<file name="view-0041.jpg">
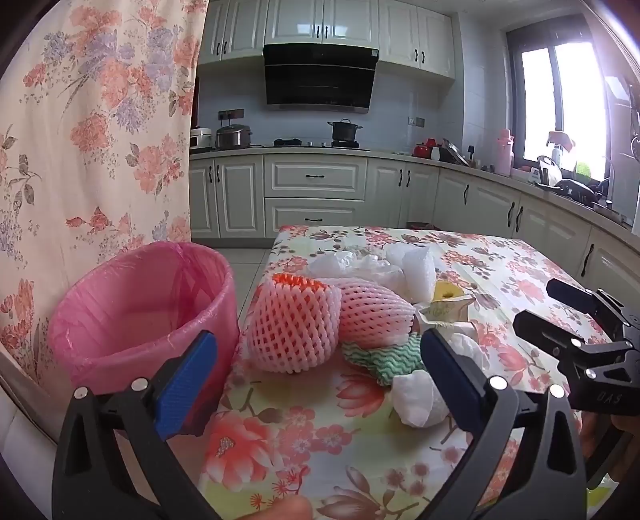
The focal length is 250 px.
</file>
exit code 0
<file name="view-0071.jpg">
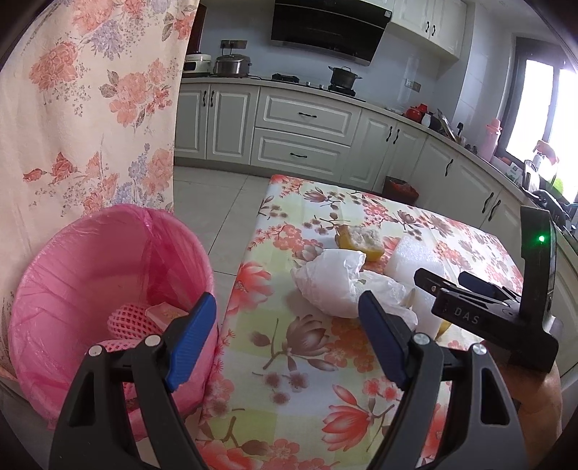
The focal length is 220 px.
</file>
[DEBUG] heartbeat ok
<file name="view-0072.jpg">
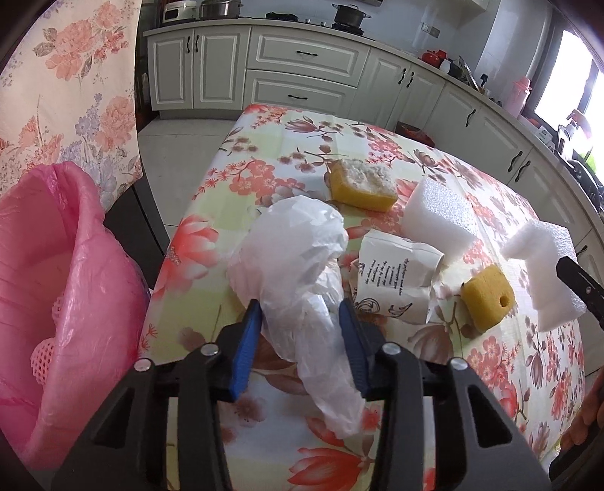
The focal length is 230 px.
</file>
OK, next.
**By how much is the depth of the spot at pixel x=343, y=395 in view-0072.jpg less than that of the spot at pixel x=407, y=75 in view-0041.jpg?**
60.7 inches

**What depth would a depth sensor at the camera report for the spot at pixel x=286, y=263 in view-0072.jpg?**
4.4 inches

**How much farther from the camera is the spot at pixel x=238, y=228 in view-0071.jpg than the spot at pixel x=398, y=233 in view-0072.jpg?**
40.7 inches

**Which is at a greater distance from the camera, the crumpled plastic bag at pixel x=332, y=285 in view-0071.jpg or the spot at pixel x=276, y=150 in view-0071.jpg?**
The spot at pixel x=276, y=150 in view-0071.jpg

